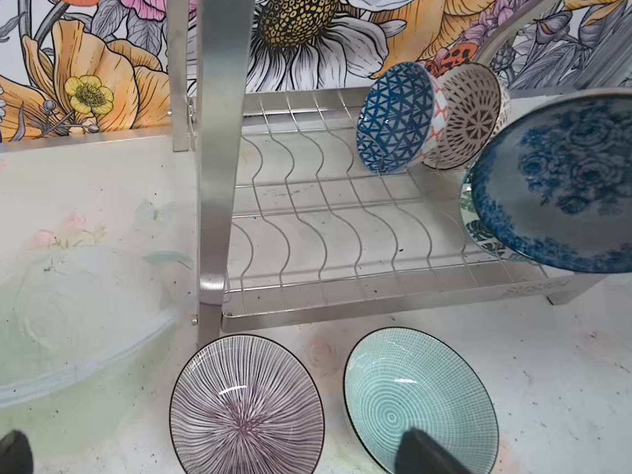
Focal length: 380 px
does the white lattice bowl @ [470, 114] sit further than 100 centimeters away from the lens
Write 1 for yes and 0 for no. 0
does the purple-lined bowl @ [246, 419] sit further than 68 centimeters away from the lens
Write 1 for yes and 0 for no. 0
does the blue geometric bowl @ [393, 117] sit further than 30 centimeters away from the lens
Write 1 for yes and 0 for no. 1
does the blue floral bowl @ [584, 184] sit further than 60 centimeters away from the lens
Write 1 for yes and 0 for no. 0
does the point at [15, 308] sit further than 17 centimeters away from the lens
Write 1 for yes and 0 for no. 1
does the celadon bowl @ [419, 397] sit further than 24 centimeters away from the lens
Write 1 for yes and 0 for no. 1
